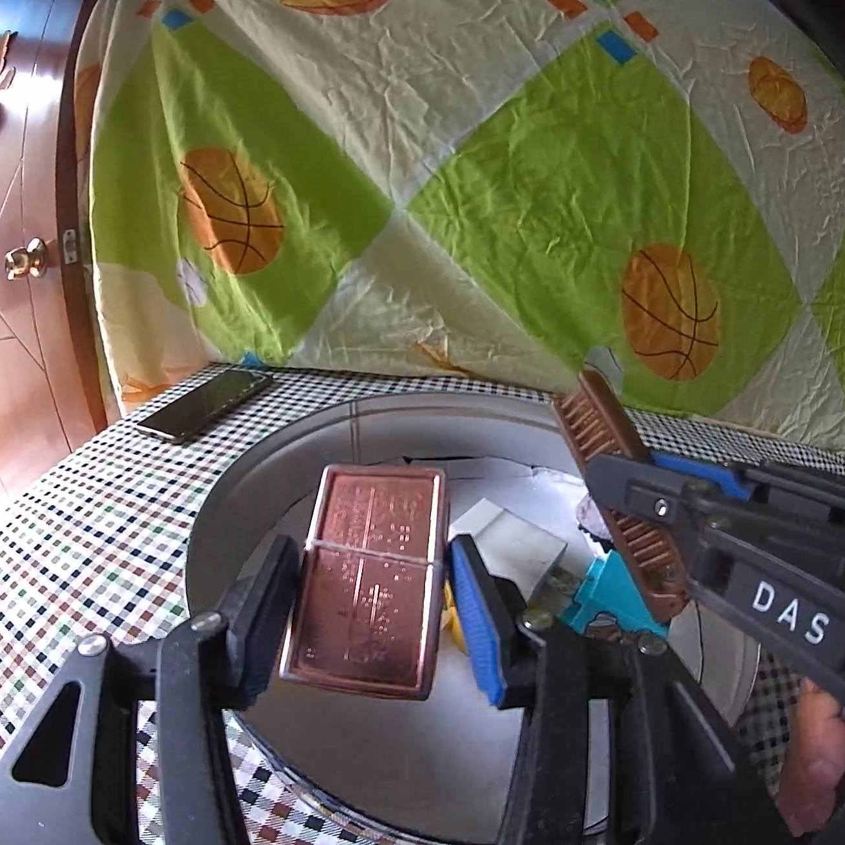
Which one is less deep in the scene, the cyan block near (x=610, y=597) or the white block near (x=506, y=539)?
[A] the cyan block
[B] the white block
A
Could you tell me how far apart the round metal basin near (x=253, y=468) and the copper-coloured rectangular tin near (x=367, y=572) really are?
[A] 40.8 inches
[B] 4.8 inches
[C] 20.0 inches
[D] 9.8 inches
B
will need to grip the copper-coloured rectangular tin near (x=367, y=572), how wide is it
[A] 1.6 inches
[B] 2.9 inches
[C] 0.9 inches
A
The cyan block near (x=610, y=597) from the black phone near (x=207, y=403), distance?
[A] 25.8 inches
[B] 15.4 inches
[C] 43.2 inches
B
